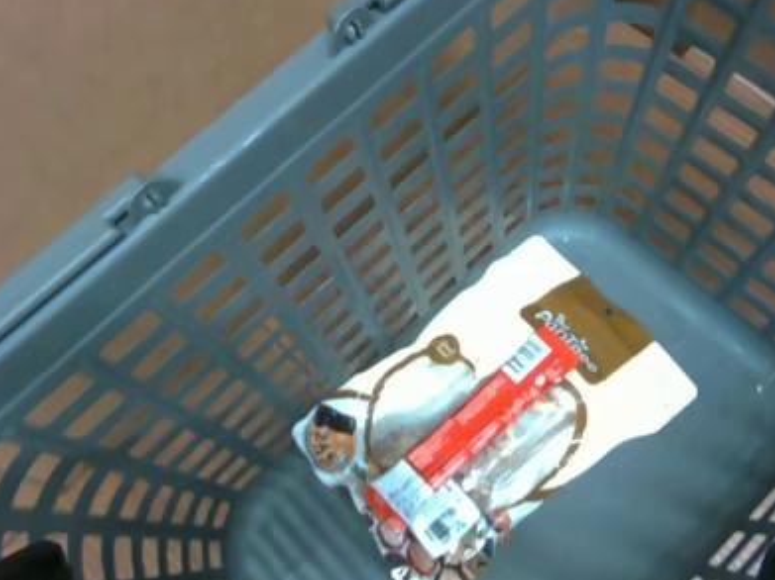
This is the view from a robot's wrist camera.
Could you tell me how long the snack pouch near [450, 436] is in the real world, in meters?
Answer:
About 0.218 m, I think.
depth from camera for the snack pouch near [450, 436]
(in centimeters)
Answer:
I'd estimate 39.1 cm.
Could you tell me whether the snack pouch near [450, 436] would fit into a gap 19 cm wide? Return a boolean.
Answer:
True
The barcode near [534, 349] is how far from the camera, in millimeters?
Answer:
That's 412 mm.
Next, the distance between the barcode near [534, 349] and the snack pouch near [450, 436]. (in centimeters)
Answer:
Roughly 7.9 cm in a straight line.
